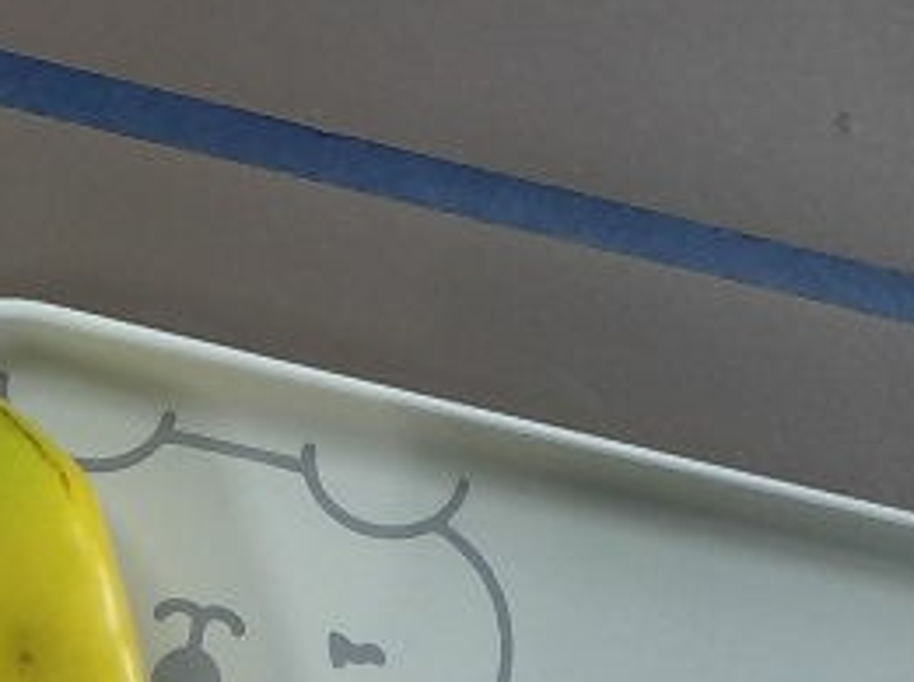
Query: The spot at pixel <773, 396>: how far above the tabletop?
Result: Approx. 0.0 centimeters.
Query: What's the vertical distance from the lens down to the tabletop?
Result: Approx. 28.3 centimeters.
